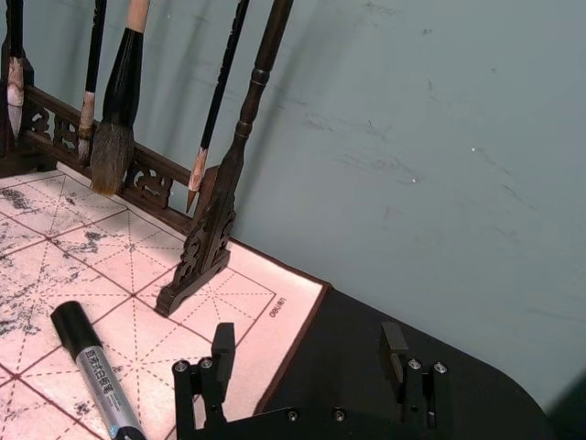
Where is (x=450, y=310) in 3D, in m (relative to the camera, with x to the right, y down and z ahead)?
(0.187, 0.107, 0.426)

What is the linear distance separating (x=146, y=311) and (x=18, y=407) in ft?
0.35

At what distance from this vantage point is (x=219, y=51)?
40.5 centimetres

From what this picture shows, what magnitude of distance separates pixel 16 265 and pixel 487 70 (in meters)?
0.46

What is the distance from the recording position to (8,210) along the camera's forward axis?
0.35m

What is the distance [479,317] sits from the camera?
0.42m

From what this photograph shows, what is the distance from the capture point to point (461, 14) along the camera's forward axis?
1.118ft

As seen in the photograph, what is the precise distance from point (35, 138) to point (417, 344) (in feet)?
1.53

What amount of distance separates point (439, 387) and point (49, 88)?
0.56m

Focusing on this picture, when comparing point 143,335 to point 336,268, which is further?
point 336,268

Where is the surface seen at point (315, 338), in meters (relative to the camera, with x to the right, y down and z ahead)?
(0.021, 0.115, 0.349)

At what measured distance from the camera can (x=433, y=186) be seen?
39.3cm

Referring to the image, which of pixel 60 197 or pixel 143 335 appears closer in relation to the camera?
pixel 143 335

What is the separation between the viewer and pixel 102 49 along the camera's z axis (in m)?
0.43

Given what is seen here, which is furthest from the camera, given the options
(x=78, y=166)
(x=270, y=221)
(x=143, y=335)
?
(x=270, y=221)

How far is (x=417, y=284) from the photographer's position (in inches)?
16.86

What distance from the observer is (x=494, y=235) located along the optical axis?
15.36 inches

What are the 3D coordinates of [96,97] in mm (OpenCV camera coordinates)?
(-247, -154, 445)

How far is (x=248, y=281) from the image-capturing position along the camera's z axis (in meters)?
0.39

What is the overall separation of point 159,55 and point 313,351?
0.37 meters

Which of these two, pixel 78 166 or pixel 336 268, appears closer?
pixel 78 166

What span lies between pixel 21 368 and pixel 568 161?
491 millimetres

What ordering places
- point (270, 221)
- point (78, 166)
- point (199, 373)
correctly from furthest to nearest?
point (270, 221), point (78, 166), point (199, 373)
